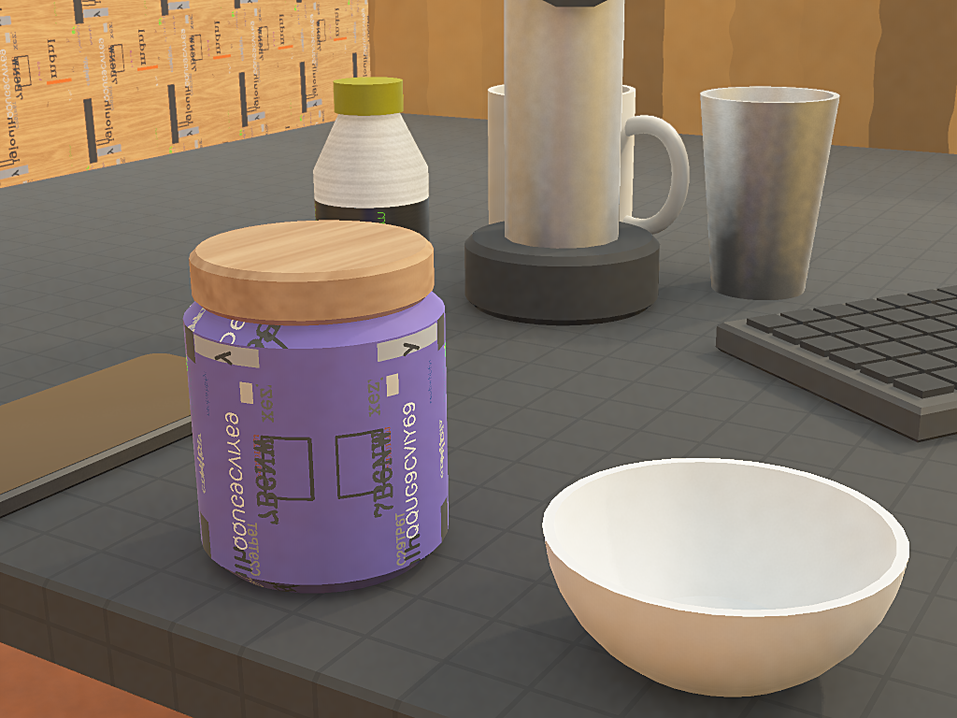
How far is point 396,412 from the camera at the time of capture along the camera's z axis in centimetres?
36.9

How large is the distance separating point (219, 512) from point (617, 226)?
0.336 m

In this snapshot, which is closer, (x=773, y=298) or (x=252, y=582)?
(x=252, y=582)

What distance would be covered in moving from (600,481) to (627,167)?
0.400 metres

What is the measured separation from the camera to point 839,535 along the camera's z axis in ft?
1.176

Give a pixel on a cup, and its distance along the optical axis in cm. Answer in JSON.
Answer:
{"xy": [764, 185], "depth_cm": 65.7}

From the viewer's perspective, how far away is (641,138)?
1216mm

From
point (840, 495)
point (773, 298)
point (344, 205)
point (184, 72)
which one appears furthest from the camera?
point (184, 72)

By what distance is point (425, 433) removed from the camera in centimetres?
38.1

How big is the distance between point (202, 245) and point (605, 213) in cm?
30.5

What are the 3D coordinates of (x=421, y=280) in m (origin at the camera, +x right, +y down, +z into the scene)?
(-0.016, -0.022, 0.373)

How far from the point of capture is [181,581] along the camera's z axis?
1.282ft

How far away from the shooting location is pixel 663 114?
1.248 m

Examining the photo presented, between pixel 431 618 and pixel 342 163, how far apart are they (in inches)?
9.62

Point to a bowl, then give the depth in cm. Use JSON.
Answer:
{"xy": [723, 563], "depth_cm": 37.5}

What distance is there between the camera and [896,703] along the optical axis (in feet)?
1.069

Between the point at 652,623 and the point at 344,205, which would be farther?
the point at 344,205

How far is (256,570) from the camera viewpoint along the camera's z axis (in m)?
0.378

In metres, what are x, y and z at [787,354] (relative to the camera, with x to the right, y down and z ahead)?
(0.132, -0.002, 0.553)
